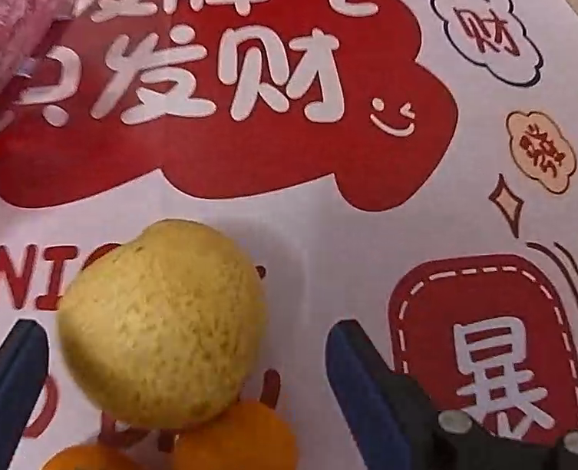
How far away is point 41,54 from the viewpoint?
154mm

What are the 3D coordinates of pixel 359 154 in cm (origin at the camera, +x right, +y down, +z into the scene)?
(3.5, -3.8, 22.5)

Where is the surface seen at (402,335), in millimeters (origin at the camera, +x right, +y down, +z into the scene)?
(48, 41, 187)

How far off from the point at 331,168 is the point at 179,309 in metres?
0.126

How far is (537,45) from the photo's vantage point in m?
0.283

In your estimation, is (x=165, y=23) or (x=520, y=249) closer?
(x=520, y=249)

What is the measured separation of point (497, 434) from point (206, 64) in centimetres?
23.5

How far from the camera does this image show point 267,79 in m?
0.245

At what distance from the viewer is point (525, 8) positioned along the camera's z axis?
304 mm

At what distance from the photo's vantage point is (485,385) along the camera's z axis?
17.9 centimetres

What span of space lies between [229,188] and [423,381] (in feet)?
0.392

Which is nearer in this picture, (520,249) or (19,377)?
(19,377)

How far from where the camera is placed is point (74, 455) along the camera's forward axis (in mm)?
131

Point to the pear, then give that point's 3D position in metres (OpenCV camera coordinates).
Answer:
[163,322], at (-0.031, 0.022, 0.114)

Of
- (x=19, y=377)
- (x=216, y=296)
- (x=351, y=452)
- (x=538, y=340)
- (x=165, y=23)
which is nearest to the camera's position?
(x=19, y=377)

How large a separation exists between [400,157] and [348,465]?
143 millimetres

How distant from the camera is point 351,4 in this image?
28.3 cm

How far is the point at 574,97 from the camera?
263 mm
